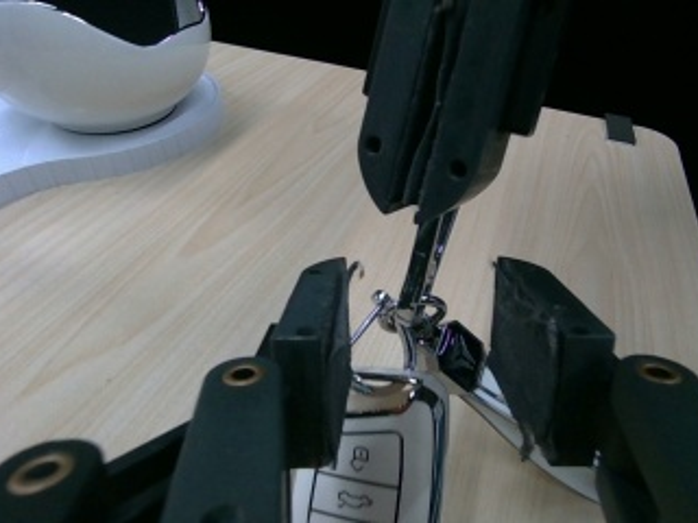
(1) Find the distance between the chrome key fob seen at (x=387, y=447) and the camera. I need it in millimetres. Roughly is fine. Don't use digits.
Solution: ninety-five millimetres
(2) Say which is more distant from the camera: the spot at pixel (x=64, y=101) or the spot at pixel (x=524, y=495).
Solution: the spot at pixel (x=64, y=101)
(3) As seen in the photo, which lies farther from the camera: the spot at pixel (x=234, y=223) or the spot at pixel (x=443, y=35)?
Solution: the spot at pixel (x=234, y=223)
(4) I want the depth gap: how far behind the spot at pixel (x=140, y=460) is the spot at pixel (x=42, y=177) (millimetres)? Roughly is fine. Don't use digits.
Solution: two hundred five millimetres
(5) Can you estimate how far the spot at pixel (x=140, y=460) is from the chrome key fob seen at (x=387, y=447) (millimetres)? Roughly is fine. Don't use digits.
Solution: forty-seven millimetres
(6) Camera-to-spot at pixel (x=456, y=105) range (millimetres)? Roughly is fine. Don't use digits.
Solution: eighty-three millimetres
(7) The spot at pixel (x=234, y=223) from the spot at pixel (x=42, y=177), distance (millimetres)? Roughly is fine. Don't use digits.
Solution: one hundred eleven millimetres
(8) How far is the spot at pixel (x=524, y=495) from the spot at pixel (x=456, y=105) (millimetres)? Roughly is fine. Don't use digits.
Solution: one hundred thirty-one millimetres
